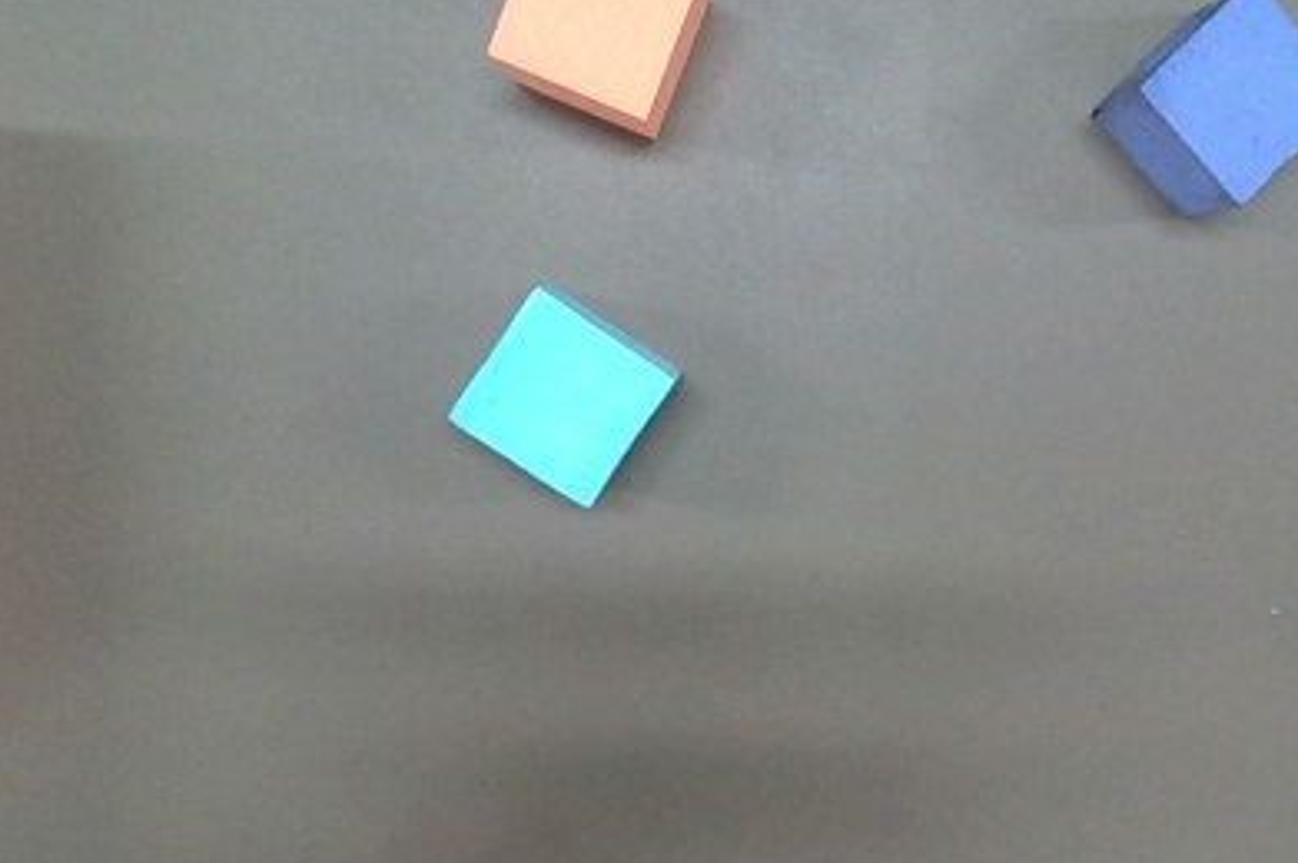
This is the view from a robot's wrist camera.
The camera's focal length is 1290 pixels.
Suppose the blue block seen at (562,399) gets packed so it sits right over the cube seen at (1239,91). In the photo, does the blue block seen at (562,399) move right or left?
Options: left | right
right
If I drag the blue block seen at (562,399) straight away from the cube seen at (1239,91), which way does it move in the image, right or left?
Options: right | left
left
